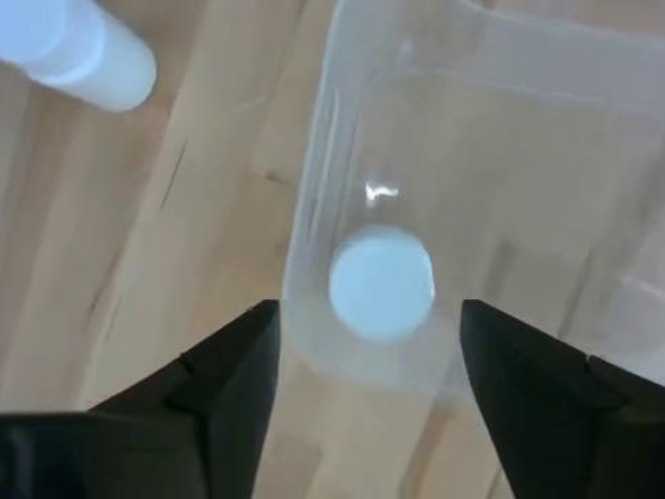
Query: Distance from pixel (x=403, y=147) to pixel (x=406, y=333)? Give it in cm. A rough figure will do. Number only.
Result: 11
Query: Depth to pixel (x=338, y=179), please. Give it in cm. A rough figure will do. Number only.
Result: 23
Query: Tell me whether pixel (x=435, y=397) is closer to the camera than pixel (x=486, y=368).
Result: No.
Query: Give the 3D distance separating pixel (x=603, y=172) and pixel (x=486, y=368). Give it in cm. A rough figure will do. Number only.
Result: 17
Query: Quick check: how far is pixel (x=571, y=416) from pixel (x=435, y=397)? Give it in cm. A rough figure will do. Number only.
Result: 17
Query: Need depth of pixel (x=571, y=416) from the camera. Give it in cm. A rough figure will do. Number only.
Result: 7
